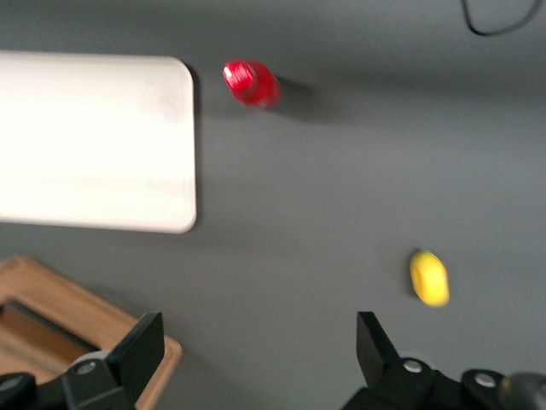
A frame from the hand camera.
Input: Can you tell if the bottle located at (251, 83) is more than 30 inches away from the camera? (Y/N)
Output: N.
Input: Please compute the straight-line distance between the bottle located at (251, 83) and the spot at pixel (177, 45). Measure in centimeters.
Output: 20.3
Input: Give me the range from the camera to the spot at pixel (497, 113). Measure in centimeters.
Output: 47.0
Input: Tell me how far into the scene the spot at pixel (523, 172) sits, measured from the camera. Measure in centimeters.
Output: 48.8
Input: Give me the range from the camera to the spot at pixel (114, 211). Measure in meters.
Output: 0.542
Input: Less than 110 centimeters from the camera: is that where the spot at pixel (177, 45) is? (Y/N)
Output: Y.
